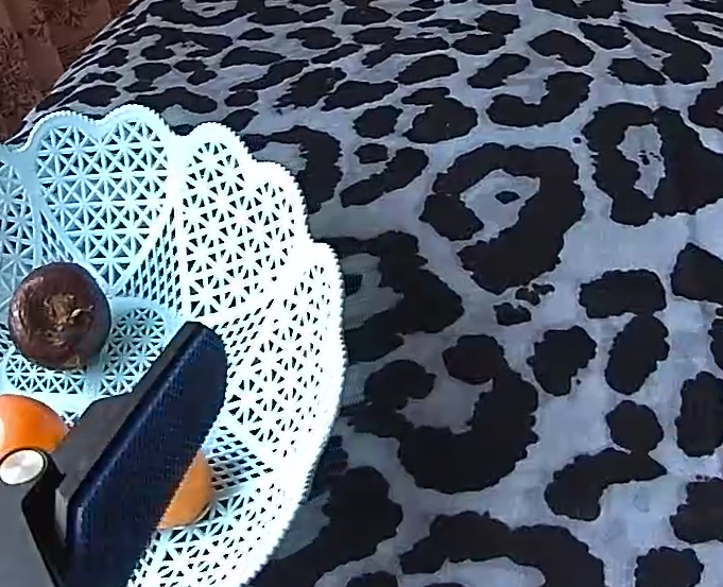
### depth from camera for the surface at (684, 285)
Answer in centimeters. Just the number.
23.6

### depth from camera for the surface at (291, 420)
Answer in centimeters. Just the number.
20.9

### depth from camera for the dark round fruit seen at (58, 313)
Answer in centimeters. Just the number.
23.5

### depth from camera for the surface at (448, 52)
Answer in centimeters. Just the number.
35.0

### depth from camera for the light blue lattice basket seen at (235, 216)
Answer in centimeters. Just the number.
25.3

### depth from camera for the surface at (531, 171)
Answer in centimeters. Just the number.
28.3

